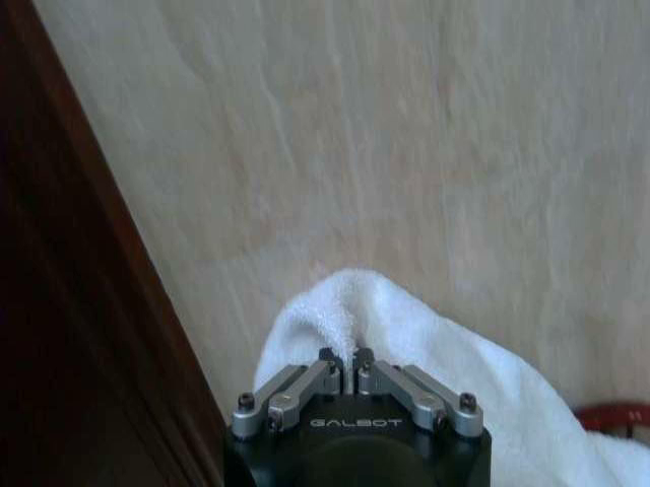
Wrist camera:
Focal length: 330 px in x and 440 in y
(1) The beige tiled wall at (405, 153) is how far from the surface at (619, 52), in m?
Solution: ~0.138 metres
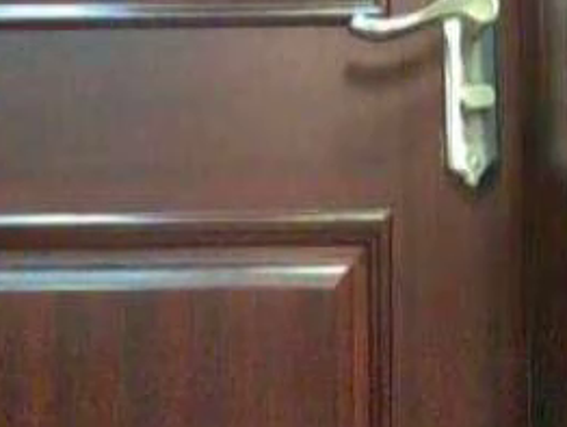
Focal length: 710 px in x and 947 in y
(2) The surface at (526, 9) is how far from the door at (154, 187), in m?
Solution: ~0.334 metres
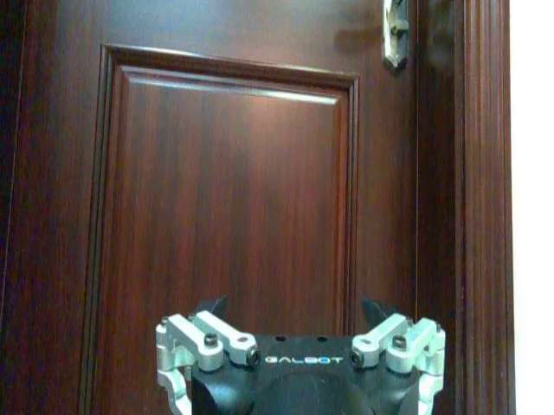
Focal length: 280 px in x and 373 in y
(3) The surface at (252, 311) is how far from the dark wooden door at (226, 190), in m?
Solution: ~0.164 metres
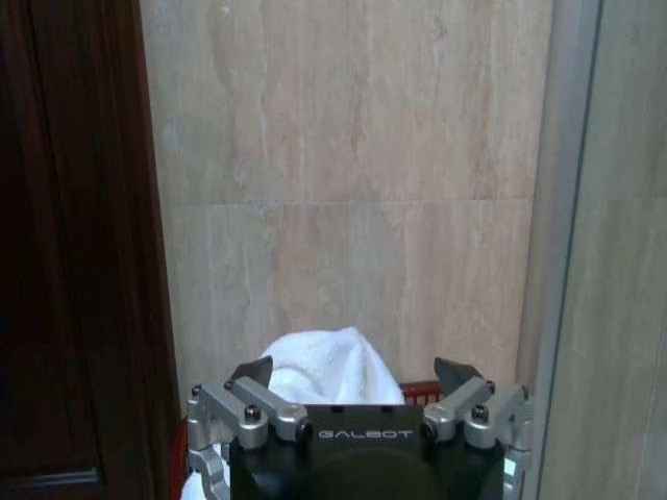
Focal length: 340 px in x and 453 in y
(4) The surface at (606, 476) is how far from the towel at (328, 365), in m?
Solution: ~0.508 metres
